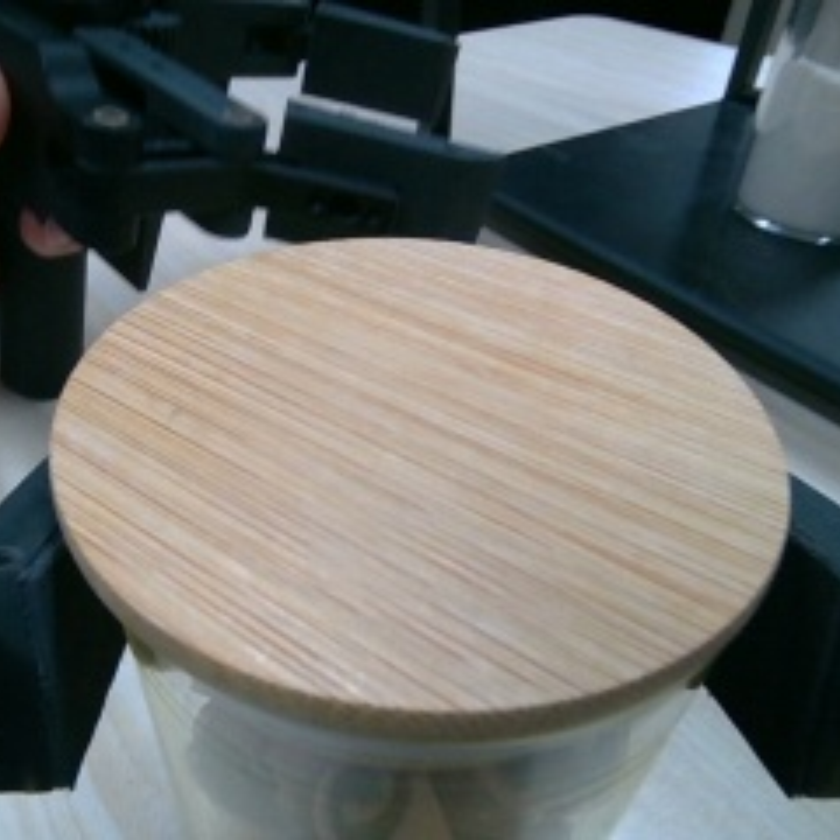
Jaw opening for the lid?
5.9 cm
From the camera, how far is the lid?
6.1 cm
